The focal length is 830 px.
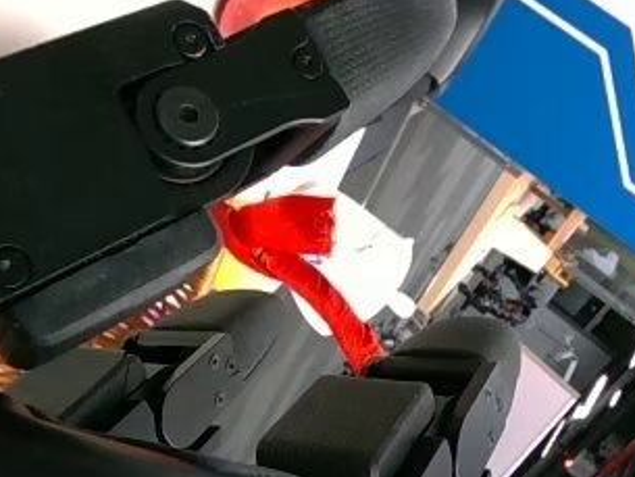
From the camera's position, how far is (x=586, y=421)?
189.19 inches

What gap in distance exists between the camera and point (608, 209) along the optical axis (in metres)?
1.088

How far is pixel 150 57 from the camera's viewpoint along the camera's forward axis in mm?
85

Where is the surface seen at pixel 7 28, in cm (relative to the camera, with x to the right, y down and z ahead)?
(-11.4, -7.7, 31.5)

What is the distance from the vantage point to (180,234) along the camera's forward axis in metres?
0.084

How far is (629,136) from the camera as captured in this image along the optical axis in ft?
3.359

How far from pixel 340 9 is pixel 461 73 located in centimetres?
108.8

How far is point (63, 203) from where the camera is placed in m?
0.077

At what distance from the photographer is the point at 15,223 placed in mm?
75

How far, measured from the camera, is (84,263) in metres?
0.077

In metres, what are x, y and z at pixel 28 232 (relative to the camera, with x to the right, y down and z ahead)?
(-0.026, 0.000, 0.075)

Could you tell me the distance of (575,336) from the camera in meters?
4.970

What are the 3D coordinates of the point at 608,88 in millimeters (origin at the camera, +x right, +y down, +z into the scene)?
(363, -186, 1017)
